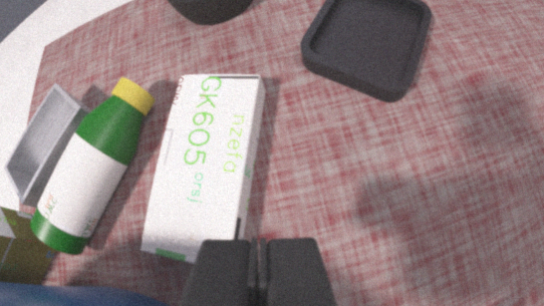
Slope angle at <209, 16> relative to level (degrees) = 76
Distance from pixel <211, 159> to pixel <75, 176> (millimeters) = 88
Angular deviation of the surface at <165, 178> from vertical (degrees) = 90
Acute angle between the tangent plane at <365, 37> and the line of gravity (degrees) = 90
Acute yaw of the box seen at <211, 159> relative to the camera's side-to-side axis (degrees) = 83
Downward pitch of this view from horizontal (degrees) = 70
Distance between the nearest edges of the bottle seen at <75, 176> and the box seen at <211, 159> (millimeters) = 18
